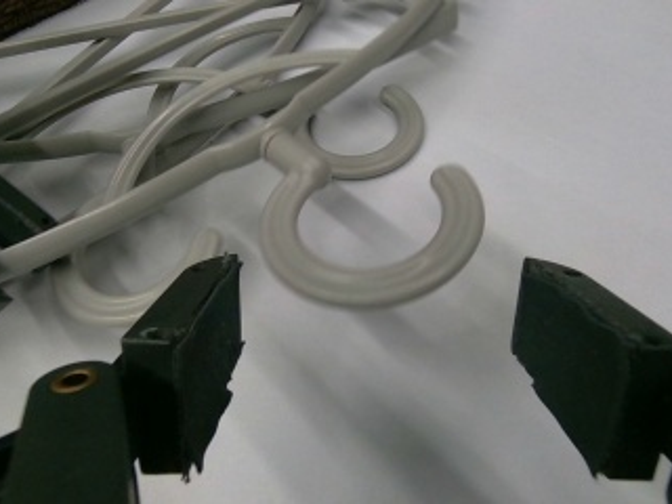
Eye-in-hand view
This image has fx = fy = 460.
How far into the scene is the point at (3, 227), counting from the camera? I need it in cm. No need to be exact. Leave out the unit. 15
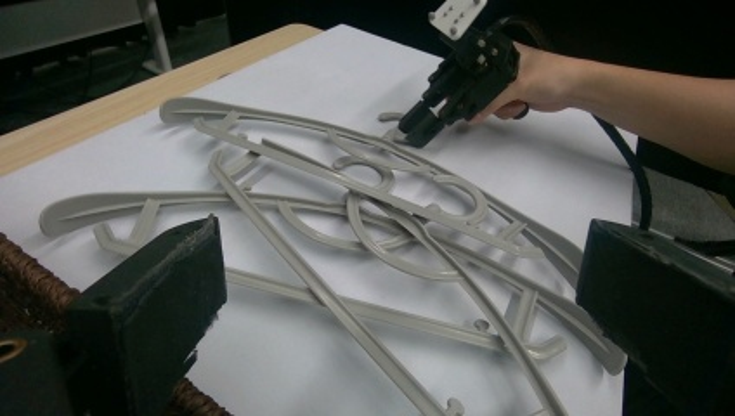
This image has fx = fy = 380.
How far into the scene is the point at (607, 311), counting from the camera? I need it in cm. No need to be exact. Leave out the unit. 8
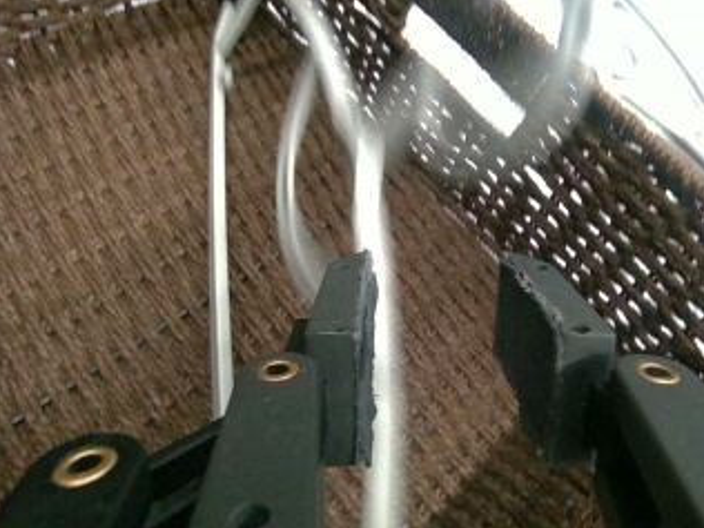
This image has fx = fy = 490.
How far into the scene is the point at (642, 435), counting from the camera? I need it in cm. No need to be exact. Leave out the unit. 6
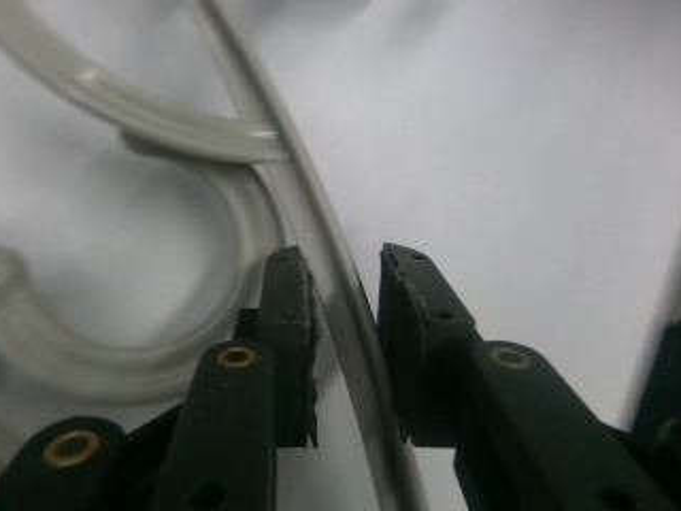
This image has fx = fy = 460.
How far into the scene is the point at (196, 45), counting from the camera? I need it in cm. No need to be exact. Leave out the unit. 12
